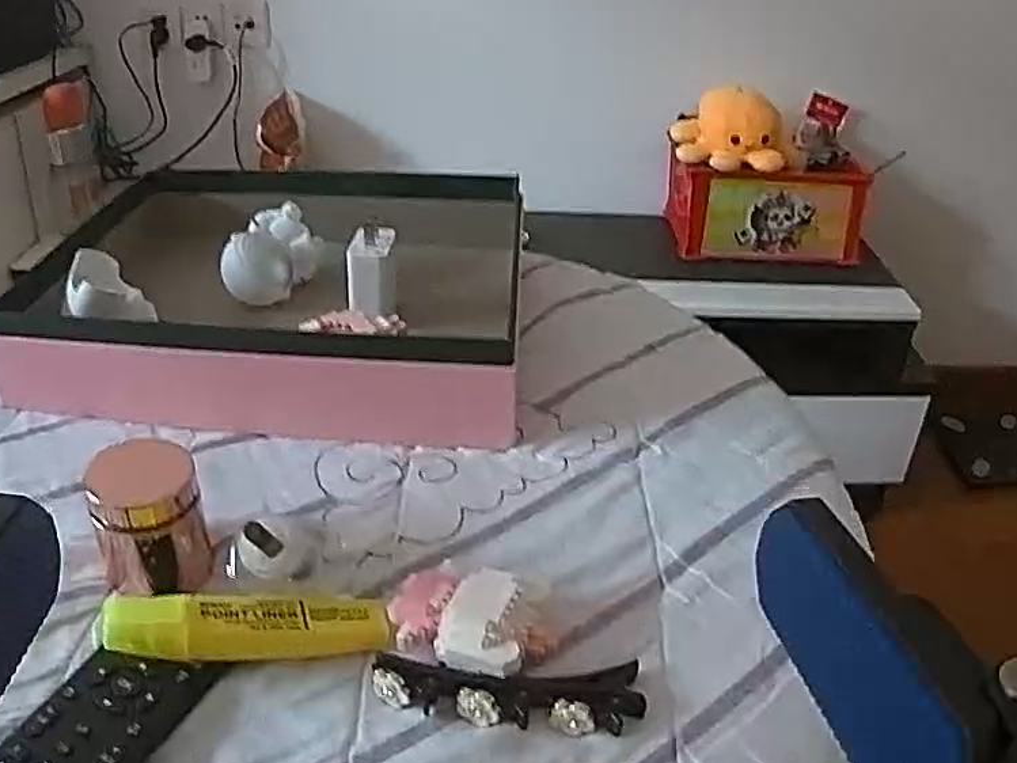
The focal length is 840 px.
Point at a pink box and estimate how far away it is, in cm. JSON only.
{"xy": [217, 364], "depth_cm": 39.4}
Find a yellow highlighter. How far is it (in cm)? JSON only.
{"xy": [164, 627], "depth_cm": 26.0}
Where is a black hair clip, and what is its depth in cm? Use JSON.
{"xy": [580, 701], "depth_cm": 24.4}
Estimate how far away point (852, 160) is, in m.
1.301
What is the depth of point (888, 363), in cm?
118.0
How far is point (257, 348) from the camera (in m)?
0.390
